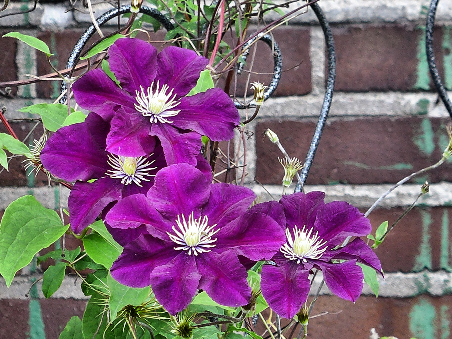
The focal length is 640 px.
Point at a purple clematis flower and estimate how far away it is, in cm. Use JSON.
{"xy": [192, 238], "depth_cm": 49.9}
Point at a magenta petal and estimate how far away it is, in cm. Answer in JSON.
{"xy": [77, 151], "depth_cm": 50.5}
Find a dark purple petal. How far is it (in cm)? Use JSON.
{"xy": [208, 114], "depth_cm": 52.7}
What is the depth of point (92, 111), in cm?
51.4
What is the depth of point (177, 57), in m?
0.541
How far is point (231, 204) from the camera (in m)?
0.510
